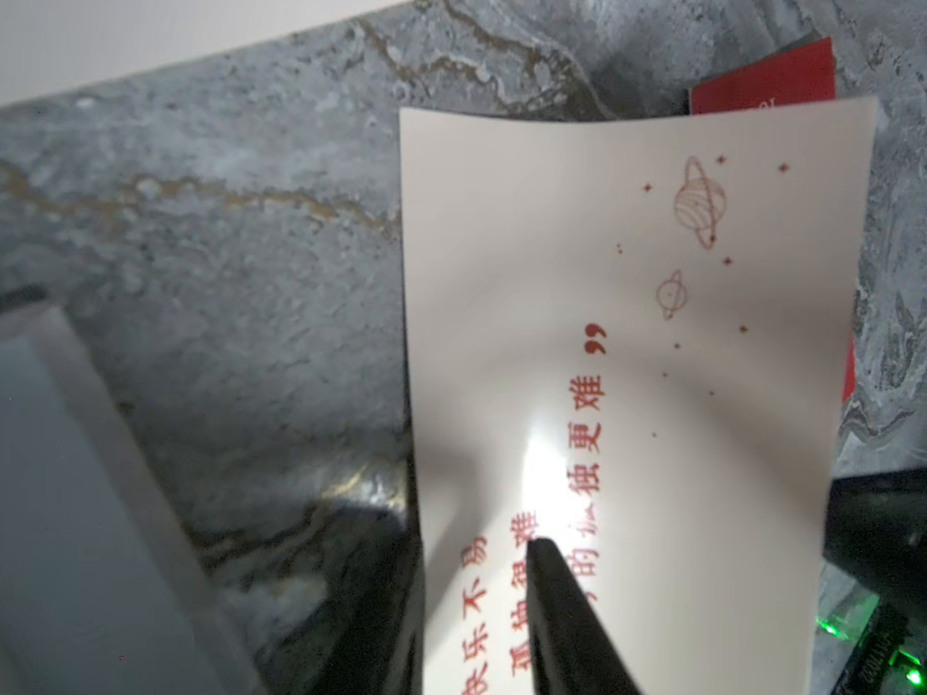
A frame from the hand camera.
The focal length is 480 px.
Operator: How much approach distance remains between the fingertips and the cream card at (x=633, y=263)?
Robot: Around 32 millimetres
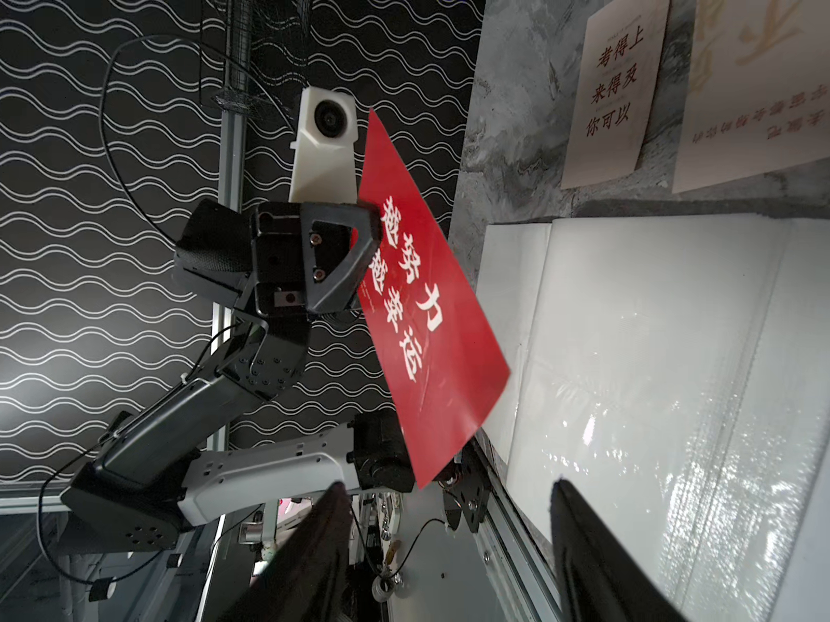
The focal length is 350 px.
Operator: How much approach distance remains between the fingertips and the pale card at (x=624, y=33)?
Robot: Around 276 millimetres
